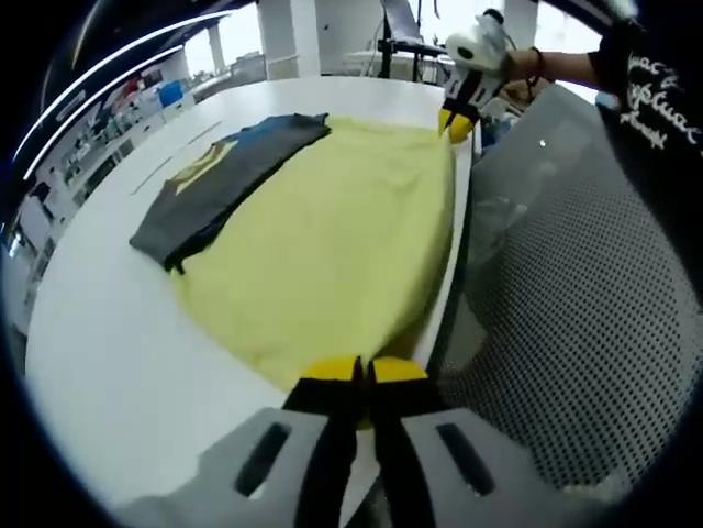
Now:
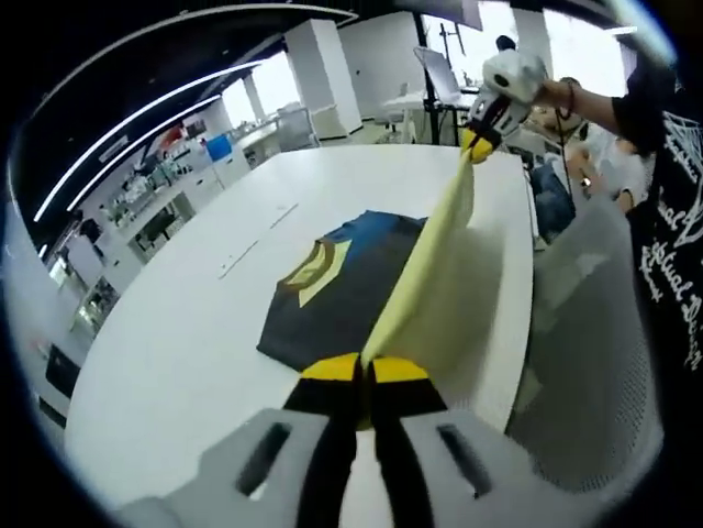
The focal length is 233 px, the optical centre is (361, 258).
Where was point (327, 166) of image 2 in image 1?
[263, 92]
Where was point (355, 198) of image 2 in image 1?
[276, 109]
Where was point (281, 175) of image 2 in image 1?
[217, 104]
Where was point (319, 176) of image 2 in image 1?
[250, 99]
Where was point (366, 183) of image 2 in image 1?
[293, 99]
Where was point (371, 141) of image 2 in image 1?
hidden
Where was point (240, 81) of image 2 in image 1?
[204, 32]
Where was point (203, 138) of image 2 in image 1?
[158, 87]
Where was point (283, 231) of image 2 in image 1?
[198, 142]
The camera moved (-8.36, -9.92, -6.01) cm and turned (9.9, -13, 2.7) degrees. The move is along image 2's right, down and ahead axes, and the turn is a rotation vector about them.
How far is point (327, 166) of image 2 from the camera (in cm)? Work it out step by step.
Match in image 1: (263, 92)
Lens distortion: too large to triangulate
Depth by eye ≈ 79.0 cm
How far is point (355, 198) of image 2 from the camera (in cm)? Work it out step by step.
Match in image 1: (276, 109)
Lens distortion: too large to triangulate
Depth by eye ≈ 56.5 cm
